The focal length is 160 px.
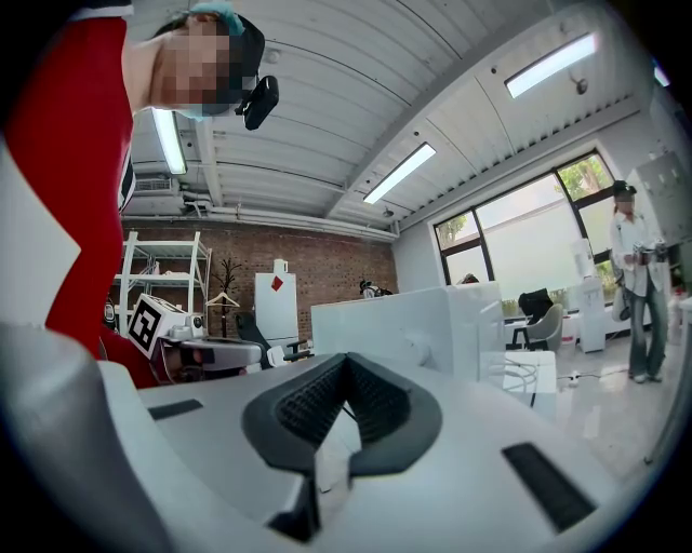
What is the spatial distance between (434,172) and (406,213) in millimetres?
1222

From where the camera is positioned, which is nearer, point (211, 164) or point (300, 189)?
point (211, 164)

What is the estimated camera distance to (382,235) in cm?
347.2

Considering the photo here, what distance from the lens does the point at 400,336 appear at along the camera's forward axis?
0.654 ft

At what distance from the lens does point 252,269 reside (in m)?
2.351

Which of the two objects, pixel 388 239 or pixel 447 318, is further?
pixel 388 239

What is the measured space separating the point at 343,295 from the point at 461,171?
9.612ft

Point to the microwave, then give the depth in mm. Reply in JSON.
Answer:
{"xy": [422, 319], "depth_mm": 175}

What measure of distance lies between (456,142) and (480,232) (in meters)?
1.617

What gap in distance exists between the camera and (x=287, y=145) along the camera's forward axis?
155.2cm

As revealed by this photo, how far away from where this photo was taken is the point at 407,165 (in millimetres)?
1599

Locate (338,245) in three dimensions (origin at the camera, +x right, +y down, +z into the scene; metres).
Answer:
(-0.164, -0.567, 3.201)

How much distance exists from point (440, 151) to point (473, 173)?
2.862 ft

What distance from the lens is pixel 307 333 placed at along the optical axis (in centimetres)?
251.9

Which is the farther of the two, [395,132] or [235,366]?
[395,132]

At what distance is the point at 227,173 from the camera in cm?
173.3

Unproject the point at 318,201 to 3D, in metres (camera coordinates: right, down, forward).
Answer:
(-0.502, -1.272, 2.690)

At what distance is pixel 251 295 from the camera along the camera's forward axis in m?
2.263
